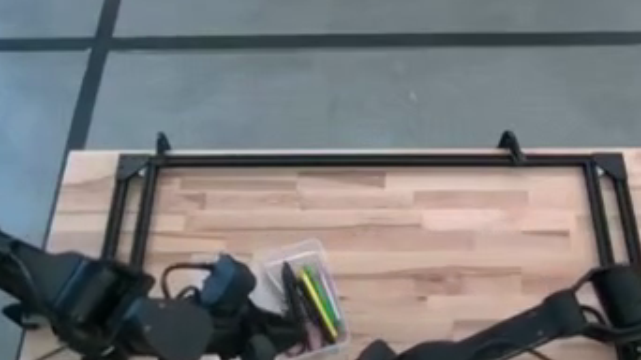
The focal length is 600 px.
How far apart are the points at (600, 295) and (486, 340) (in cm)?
14.6
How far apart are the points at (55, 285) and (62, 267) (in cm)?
2.1
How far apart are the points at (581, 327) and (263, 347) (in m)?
0.351
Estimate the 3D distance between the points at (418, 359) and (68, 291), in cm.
40.9
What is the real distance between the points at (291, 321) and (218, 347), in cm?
10.7
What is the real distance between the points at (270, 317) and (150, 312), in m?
0.195
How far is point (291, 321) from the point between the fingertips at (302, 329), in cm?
1.6
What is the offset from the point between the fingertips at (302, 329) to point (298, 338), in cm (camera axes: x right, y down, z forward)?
-0.3, 0.8, -2.1
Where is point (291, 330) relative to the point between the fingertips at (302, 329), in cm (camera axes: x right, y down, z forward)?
-1.0, -0.2, -3.2
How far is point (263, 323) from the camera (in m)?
0.658
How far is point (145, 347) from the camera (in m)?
0.531
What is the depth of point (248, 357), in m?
0.605
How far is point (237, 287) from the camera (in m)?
0.630
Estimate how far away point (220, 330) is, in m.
0.640
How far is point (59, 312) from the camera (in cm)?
56.6
